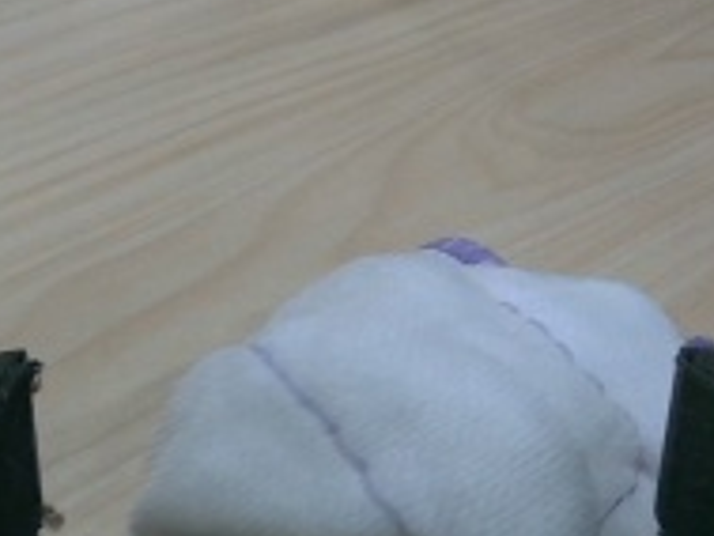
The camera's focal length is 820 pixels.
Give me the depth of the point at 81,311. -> That's 170 mm.
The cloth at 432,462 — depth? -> It's roughly 102 mm from the lens.
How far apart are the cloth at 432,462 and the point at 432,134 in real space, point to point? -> approx 150 mm
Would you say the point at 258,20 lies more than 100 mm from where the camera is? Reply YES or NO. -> YES
